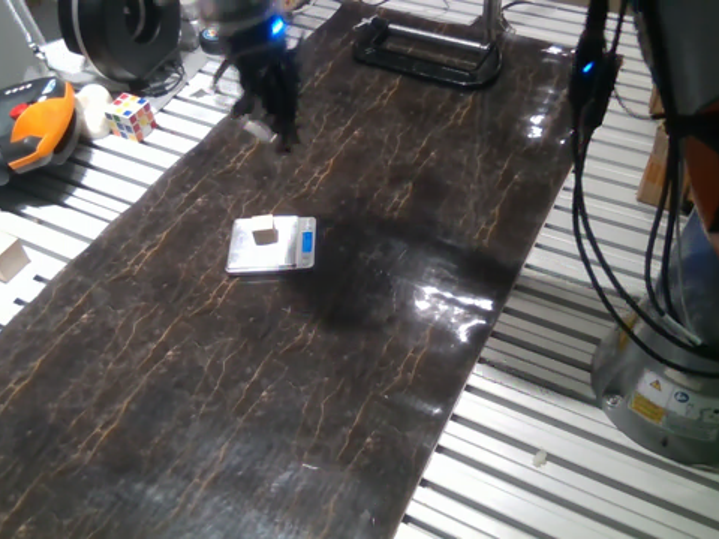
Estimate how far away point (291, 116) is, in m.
0.841
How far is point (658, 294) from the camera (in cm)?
69.6
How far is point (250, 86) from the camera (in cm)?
75.6
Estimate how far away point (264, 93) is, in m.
0.778
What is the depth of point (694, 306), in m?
0.669
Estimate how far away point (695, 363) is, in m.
0.678
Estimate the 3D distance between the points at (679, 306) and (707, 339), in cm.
4.0
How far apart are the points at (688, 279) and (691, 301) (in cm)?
2.3
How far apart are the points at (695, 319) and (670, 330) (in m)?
0.027
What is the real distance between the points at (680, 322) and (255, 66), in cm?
51.0
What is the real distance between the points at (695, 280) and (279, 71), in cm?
49.9
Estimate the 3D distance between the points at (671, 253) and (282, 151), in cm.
45.7
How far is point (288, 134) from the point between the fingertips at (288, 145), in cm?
1.5
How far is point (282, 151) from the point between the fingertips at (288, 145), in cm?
2.5
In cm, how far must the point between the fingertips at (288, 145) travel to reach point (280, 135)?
3.8
